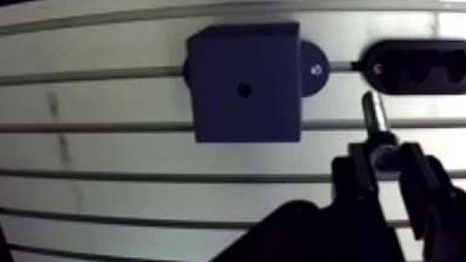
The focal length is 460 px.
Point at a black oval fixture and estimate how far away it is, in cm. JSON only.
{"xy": [425, 68], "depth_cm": 35.1}
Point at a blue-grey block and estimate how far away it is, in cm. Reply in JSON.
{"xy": [241, 121], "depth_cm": 31.3}
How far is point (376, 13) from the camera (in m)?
0.356
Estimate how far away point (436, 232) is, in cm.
13.0
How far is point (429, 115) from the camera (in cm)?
38.0
